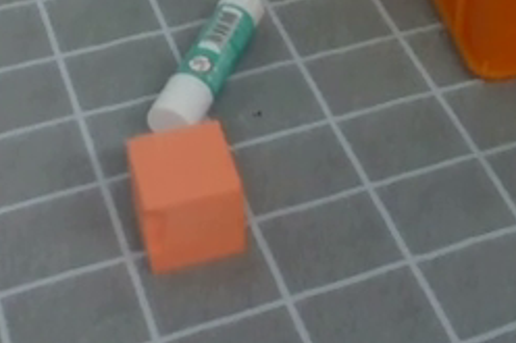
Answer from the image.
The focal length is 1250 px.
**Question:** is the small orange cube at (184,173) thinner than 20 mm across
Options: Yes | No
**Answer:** No

